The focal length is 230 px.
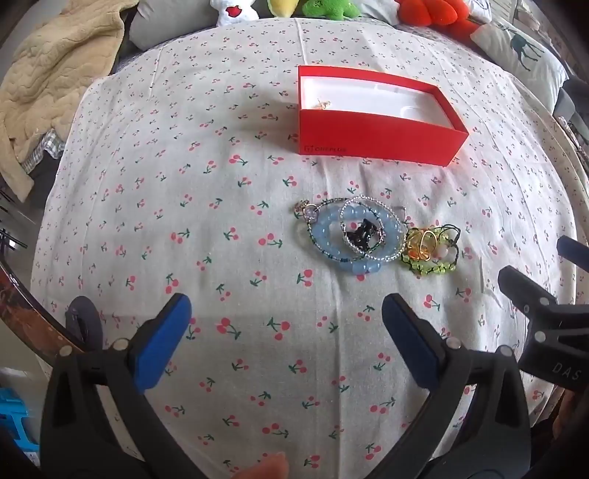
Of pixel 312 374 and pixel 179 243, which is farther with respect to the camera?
pixel 179 243

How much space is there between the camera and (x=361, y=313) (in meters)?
0.147

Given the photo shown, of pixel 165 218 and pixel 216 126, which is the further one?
pixel 216 126

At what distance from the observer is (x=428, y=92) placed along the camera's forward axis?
0.201 meters

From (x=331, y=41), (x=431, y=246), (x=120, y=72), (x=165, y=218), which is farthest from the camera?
(x=120, y=72)

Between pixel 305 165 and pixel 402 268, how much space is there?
126 mm

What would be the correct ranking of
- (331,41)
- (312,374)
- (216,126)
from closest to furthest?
(312,374), (216,126), (331,41)

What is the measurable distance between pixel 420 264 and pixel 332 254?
0.250 ft

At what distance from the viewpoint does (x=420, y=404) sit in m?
0.108

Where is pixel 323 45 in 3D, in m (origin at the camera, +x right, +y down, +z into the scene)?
(0.070, -0.337, 0.303)

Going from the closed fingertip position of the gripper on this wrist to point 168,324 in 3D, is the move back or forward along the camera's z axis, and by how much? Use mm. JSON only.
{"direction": "back", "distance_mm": 51}

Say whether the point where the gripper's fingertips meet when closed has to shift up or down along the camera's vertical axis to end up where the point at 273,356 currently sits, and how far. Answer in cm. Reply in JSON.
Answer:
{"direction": "down", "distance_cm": 5.0}

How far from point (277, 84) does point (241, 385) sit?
0.339m

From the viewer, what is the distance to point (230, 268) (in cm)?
17.1

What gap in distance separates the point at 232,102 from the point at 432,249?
28.7cm

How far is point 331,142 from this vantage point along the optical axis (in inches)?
7.83

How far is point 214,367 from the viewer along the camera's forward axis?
13.6 centimetres

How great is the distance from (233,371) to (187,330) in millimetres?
47

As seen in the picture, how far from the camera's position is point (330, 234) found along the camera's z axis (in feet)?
0.583

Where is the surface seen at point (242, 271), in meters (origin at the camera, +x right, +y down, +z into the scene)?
(-0.032, 0.030, 0.170)

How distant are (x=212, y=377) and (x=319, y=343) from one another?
81mm

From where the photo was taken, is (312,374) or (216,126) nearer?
(312,374)

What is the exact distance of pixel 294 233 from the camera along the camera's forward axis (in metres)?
0.181

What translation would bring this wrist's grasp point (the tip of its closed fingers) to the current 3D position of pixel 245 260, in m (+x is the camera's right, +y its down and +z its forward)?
(-0.030, -0.013, 0.043)

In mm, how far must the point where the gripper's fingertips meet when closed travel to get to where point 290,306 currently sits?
30

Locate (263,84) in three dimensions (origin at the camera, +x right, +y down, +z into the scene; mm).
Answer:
(-30, -205, 266)

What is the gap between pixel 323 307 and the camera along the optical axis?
0.152 meters
